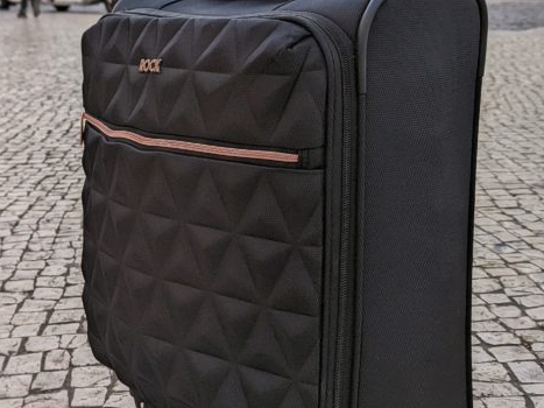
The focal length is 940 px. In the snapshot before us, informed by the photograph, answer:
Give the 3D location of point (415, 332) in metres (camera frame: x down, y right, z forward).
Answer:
(0.25, 0.28, 1.88)

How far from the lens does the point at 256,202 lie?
171cm

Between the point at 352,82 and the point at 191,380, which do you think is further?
the point at 191,380

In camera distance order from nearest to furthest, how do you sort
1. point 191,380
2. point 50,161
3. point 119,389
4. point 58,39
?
point 191,380 → point 119,389 → point 50,161 → point 58,39

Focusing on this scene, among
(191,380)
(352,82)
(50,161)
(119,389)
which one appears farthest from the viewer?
(50,161)

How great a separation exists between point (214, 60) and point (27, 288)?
2113mm

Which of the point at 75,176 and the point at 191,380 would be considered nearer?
the point at 191,380

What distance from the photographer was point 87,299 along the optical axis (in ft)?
7.84

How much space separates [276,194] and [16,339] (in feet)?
5.72

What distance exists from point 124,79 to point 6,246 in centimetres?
231

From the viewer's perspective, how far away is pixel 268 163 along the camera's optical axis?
5.50 ft

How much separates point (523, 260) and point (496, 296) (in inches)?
18.9

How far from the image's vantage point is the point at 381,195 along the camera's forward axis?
1728mm

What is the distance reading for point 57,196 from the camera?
4.98m

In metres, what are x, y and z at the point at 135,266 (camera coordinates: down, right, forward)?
(0.14, -0.30, 2.04)

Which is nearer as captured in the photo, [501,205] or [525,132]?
[501,205]

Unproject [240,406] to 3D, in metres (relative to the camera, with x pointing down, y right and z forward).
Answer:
(0.39, -0.06, 1.84)

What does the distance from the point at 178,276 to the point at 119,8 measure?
2.32 ft

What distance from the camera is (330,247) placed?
5.45 feet

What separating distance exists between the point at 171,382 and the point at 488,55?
9.26 m

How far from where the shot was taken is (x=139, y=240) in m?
2.01

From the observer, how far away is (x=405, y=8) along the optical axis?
1685 millimetres

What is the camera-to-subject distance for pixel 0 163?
19.0 ft
